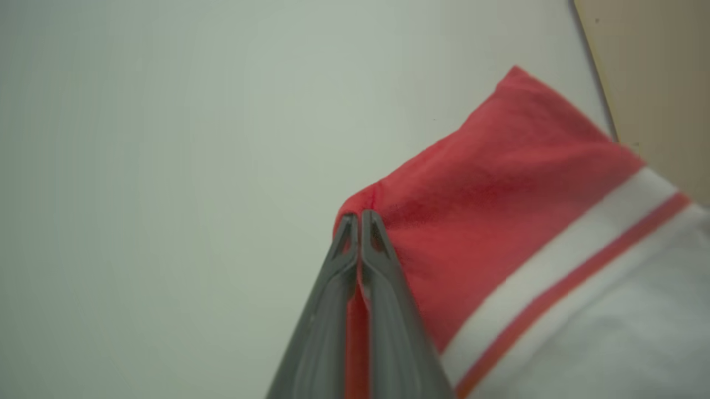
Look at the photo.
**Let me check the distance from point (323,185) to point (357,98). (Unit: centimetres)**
Approx. 17.8 centimetres

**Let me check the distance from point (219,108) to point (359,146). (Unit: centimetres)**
Approx. 24.8 centimetres

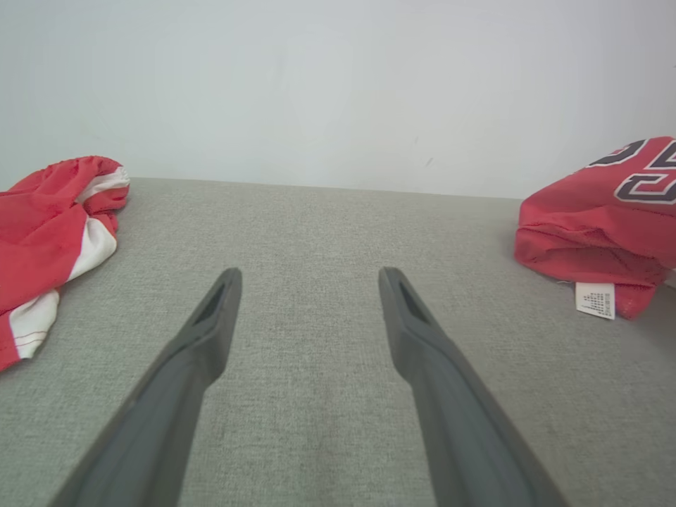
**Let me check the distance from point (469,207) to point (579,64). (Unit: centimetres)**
Approx. 36.4 centimetres

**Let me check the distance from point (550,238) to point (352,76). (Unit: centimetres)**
Approx. 39.5 centimetres

